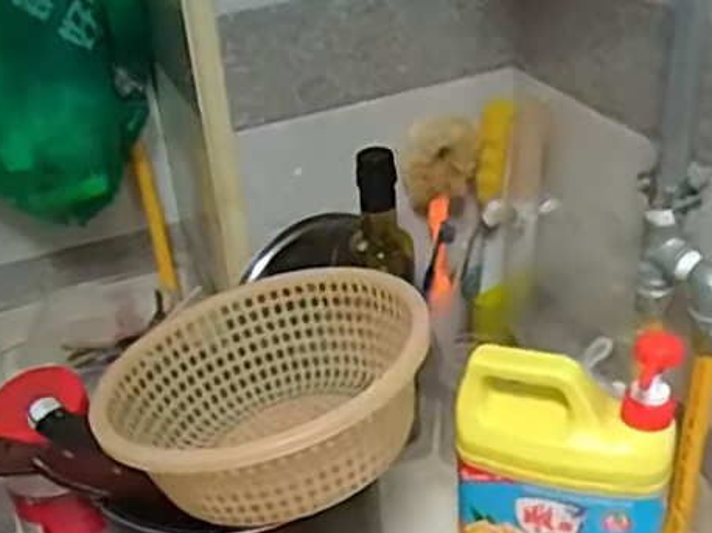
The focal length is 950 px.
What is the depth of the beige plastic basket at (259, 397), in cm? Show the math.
Opposite edges: (90, 397), (415, 397)
Real span ≈ 23.2 cm
Span in the image = 415 − 90 = 325 px
Distance = focal length × real span / span in the image = 950 × 23.2 / 325 = 67.8 cm
